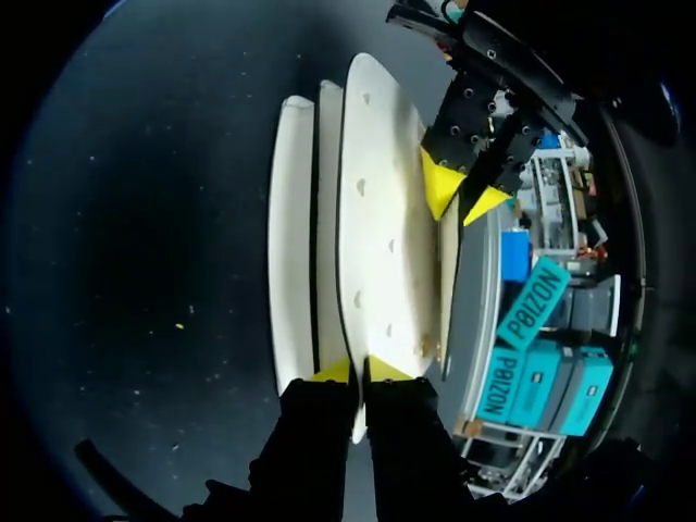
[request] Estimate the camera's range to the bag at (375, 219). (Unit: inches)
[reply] 4.2
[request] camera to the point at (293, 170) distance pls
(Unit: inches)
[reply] 4.8
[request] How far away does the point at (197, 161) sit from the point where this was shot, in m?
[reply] 0.084
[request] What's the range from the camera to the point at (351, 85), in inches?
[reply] 3.3
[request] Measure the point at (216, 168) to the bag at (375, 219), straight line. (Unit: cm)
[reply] 8.6
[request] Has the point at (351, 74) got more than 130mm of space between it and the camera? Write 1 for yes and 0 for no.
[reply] 0
